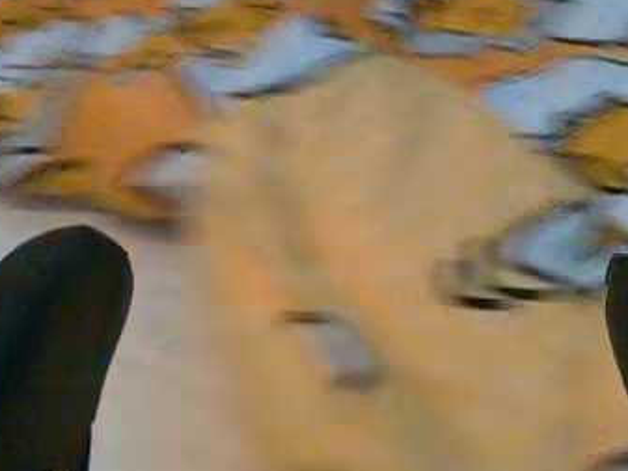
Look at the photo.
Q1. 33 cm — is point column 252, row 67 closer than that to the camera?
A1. no

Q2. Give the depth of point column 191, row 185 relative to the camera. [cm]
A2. about 41.8 cm

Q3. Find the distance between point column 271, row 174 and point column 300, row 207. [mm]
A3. about 22 mm

